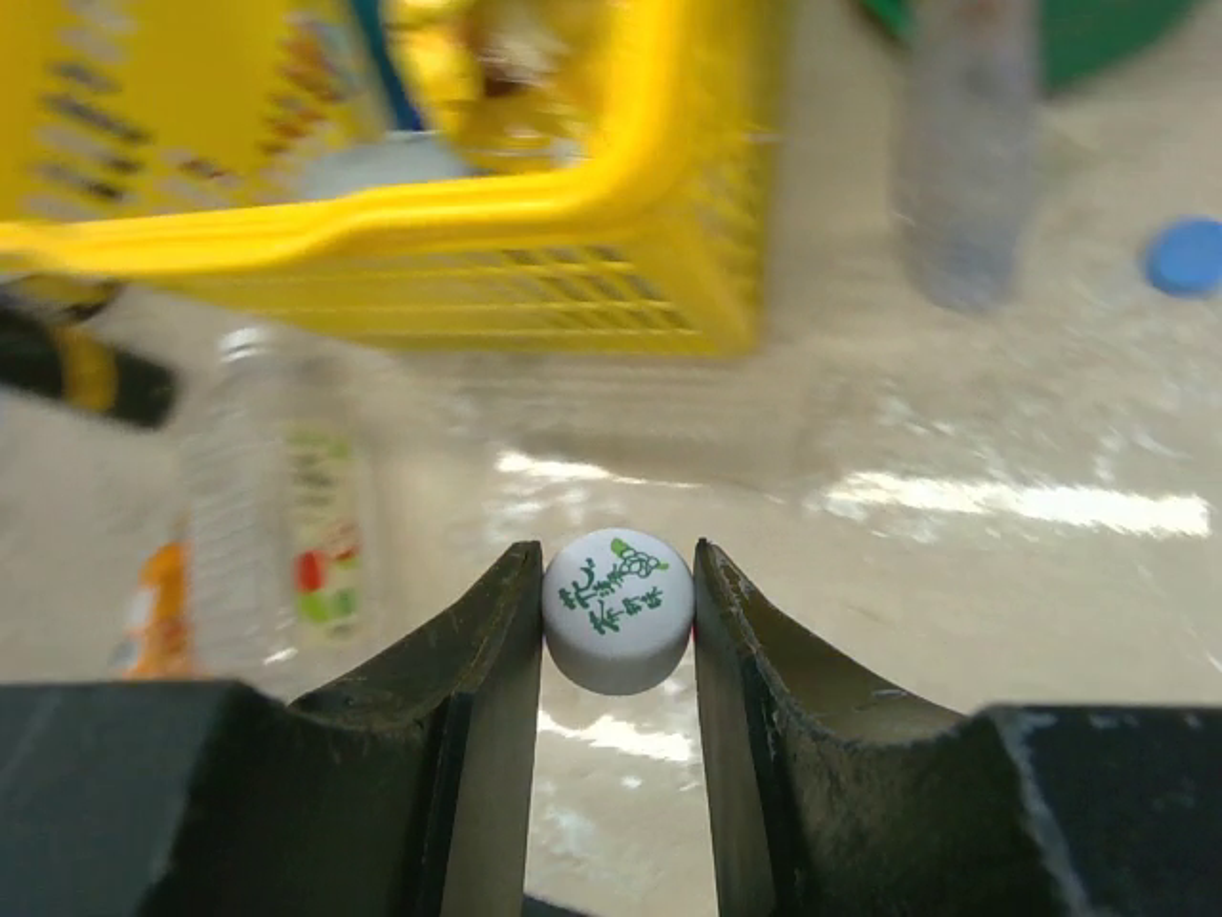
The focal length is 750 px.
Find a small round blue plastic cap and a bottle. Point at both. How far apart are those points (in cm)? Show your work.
Small round blue plastic cap: at (1186, 253), depth ≈ 32.4 cm
Bottle: at (965, 182), depth ≈ 27.4 cm
Gap across the image ≈ 12.1 cm
Depth gap = 32.4 - 27.4 = 5.0 cm
Straight-line distance = √(gap across the image² + depth gap²) = √(12.1² + 5.0²) = 13.1 cm
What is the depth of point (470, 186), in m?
0.184
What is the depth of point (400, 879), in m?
0.062
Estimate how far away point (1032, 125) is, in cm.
25.0
